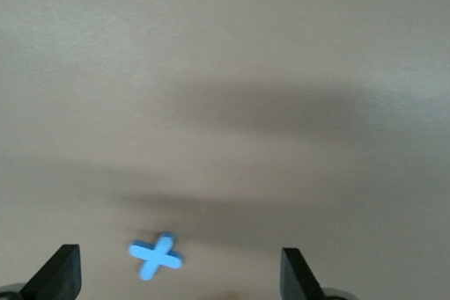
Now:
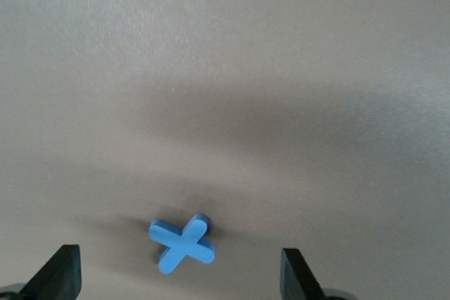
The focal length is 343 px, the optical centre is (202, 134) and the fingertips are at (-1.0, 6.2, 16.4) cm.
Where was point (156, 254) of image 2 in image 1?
[137, 267]
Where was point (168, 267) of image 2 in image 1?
[147, 275]
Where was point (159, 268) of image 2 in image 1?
[140, 276]
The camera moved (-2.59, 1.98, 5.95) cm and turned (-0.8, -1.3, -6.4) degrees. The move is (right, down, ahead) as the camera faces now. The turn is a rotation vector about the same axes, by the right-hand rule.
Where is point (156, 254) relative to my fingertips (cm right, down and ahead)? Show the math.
In image 1: (137, 267)
Lens distortion: small
Without the rotation = (137, 267) rotated by (0.8, 1.3, 6.4) degrees = (131, 253)
Parallax in x = 131 - 156 = -25 px
Pixels from centre = 131 - 202 = -71 px
Depth = (focal length * move right - pixels from centre * move ahead) / parallax = (343 * (-2.59) - (-71) * 5.95) / (-25) = (-888.37 - (-422.45)) / (-25) = -465.92 / (-25) = 18.6 cm
Right of the camera = (x - centre x) * depth / focal length = (156 - 202) * 18.6 / 343 = -2.5 cm
Down from the camera = (y - centre y) * depth / focal length = (254 - 134) * 18.6 / 343 = 6.5 cm
Offset = (right, down, depth) - fingertips = (-2.5, 6.5, 18.6) - (-1.0, 6.2, 16.4) = (-1.5, 0.3, 2.2) cm
If I closed now, would that point be between the fingertips? no
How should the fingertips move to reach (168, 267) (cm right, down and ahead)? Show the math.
In image 1: (147, 275)
Lens distortion: small
Without the rotation = (147, 275) rotated by (0.8, 1.3, 6.4) degrees = (140, 262)
Parallax in x = 140 - 168 = -28 px
Pixels from centre = 140 - 202 = -62 px
Depth = (focal length * move right - pixels from centre * move ahead) / parallax = (343 * (-2.59) - (-62) * 5.95) / (-28) = (-888.37 - (-368.9)) / (-28) = -519.47 / (-28) = 18.6 cm
Right of the camera = (x - centre x) * depth / focal length = (168 - 202) * 18.6 / 343 = -1.8 cm
Down from the camera = (y - centre y) * depth / focal length = (267 - 134) * 18.6 / 343 = 7.2 cm
Offset = (right, down, depth) - fingertips = (-1.8, 7.2, 18.6) - (-1.0, 6.2, 16.4) = (-0.8, 1.0, 2.2) cm
If I closed now, would that point be between the fingertips? no
